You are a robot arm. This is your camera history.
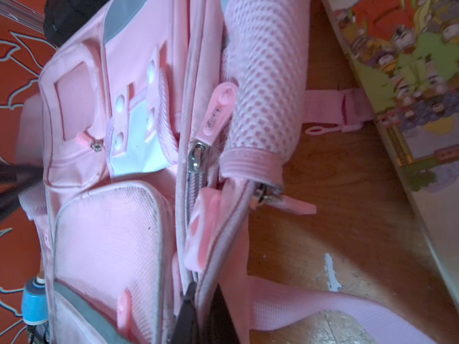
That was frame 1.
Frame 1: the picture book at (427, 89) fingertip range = 6.2 inches
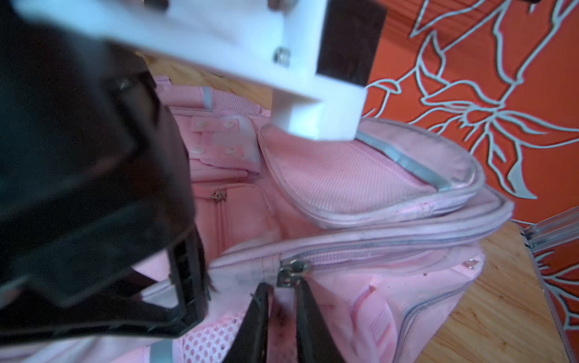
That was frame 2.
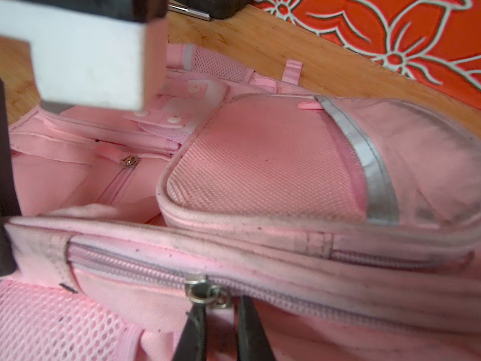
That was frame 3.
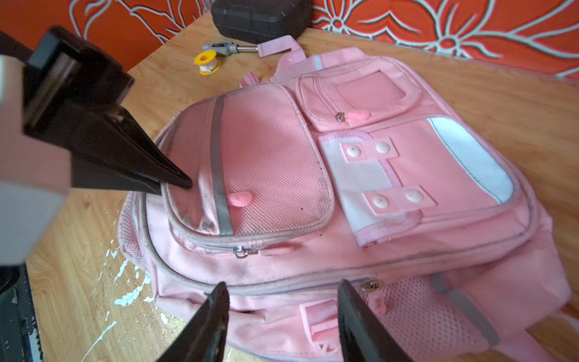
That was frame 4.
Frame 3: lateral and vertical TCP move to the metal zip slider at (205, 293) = 0.2 inches to the left, 0.4 inches up
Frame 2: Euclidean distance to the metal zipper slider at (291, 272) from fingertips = 0.4 inches
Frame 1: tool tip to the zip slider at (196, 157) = 2.2 inches
